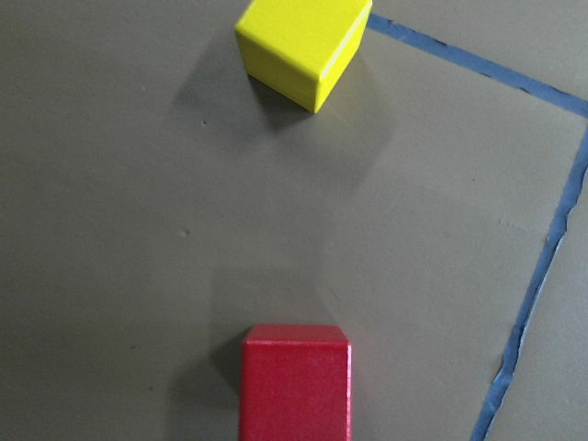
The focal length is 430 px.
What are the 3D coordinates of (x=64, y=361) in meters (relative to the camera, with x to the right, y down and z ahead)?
(-0.126, 0.076, 0.233)

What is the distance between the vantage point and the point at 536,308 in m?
0.23

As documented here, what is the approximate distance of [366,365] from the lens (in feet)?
0.76

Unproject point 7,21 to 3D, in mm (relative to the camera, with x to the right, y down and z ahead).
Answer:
(-169, -119, 250)

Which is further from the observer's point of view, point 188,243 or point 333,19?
point 188,243

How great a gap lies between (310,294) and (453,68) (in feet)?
0.51

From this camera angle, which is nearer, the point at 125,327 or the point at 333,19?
the point at 333,19

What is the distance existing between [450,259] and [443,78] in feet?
0.34

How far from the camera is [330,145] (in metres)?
0.24

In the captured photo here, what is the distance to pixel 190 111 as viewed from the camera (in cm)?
24.5

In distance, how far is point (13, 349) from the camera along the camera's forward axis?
234mm

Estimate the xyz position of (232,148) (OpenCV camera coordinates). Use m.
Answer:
(-0.035, -0.042, 0.242)

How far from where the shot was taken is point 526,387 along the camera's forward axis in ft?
0.76

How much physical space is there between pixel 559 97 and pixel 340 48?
13.9 cm

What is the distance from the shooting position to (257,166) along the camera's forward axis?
0.24 metres

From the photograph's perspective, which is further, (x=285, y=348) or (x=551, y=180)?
(x=551, y=180)

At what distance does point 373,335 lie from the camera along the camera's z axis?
0.23 metres

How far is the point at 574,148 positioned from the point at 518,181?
0.04 metres

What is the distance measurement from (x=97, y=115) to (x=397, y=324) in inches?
8.11

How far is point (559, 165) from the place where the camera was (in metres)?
0.24
